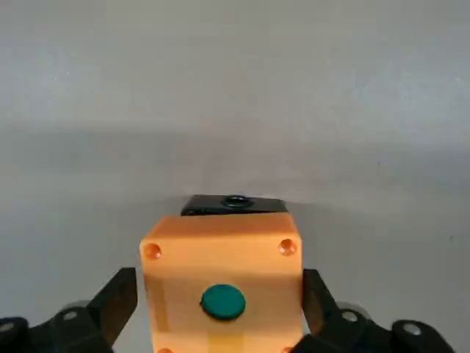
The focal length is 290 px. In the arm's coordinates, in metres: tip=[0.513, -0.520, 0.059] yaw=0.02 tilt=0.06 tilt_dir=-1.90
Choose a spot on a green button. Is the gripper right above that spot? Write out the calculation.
Green button: pixel (222, 301)
Where the gripper would land: (221, 273)
Gap right in the image ≈ 0.003 m
Gap up in the image ≈ -0.002 m
Image right, in the arm's axes = (cos(yaw), sin(yaw)) = (cos(0.02), sin(0.02)) = (1.000, 0.020)
Image up, in the arm's axes = (-sin(yaw), cos(yaw)) = (-0.020, 1.000)
Move = gap right · image right + gap up · image up = 0.003 · (1.000, 0.020) + (-0.002) · (-0.020, 1.000) = (0.003, -0.002) m
Target = tip + move = (0.513, -0.520) + (0.003, -0.002) = (0.516, -0.522) m
Length of the move = √(0.003² + (-0.002)²) = 0.004 m
Lined up (within 0.02 m)? 0.004 < 0.02, so yes
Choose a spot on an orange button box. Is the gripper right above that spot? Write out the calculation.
Orange button box: pixel (222, 282)
Where the gripper would land: (221, 273)
Gap right in the image ≈ 0.003 m
Gap up in the image ≈ 0.008 m (measured parallel to the ground, though from here the point appears below the landing spot)
Image right, in the arm's axes = (cos(yaw), sin(yaw)) = (cos(0.02), sin(0.02)) = (1.000, 0.020)
Image up, in the arm's axes = (-sin(yaw), cos(yaw)) = (-0.020, 1.000)
Move = gap right · image right + gap up · image up = 0.003 · (1.000, 0.020) + 0.008 · (-0.020, 1.000) = (0.003, 0.008) m
Target = tip + move = (0.513, -0.520) + (0.003, 0.008) = (0.516, -0.512) m
Length of the move = √(0.003² + 0.008²) = 0.009 m
Lined up (within 0.02 m)? 0.009 < 0.02, so yes
